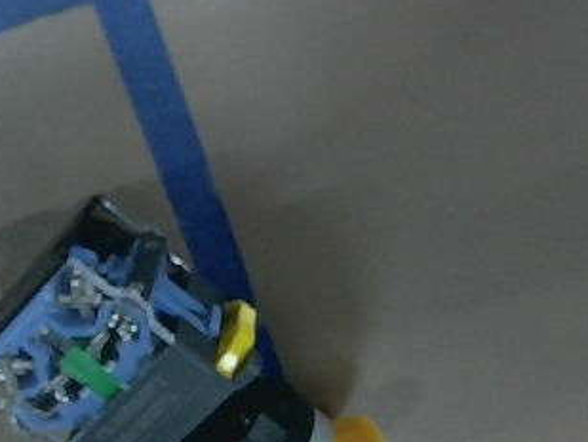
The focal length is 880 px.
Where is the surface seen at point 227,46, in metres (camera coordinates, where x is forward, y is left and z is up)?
(0.163, 0.012, 0.032)

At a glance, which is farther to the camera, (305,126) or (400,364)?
(400,364)

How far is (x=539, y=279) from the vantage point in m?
0.187

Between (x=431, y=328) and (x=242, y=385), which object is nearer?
(x=242, y=385)

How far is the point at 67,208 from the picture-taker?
175 mm

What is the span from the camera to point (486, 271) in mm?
186

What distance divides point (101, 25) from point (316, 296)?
0.071 m

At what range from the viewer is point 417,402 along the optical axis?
0.200 meters

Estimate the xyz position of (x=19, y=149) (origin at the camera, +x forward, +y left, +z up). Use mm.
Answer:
(169, 54, 14)

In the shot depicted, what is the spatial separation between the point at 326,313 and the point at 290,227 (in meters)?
0.022

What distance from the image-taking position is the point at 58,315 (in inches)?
6.07

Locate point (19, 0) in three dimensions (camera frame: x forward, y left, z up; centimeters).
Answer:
(15.7, 5.0, 4.0)

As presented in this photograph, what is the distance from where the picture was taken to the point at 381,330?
0.191 m

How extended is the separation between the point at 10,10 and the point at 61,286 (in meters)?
0.052

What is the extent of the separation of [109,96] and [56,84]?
0.034 ft

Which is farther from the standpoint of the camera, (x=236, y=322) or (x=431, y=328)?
(x=431, y=328)

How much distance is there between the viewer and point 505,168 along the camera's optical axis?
176 millimetres

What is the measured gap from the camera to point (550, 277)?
18.7 cm

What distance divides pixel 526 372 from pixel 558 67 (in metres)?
0.068

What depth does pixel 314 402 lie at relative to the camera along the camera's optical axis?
19.9cm

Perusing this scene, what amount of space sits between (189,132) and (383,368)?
6.8cm
